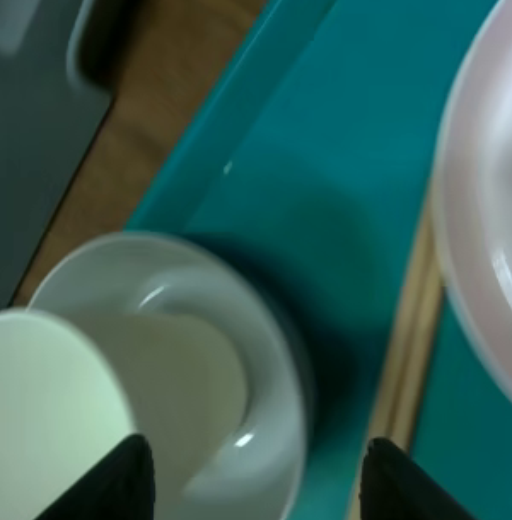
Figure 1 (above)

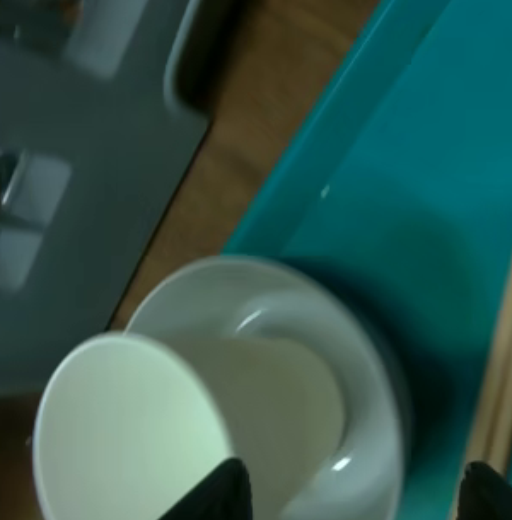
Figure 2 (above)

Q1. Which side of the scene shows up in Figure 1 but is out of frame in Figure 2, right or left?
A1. Right

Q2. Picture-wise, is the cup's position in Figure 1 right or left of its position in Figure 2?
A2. Left

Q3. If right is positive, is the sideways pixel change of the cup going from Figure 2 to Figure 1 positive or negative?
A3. Negative

